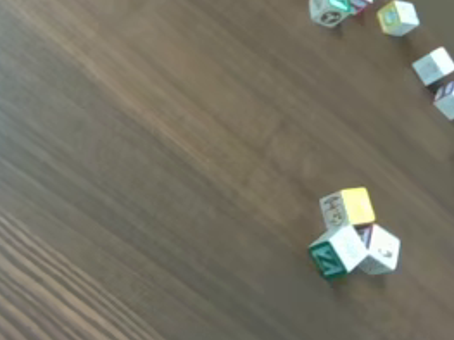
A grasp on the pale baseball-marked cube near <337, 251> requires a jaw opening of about four centimetres.
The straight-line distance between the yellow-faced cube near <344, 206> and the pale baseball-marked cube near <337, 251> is four centimetres.
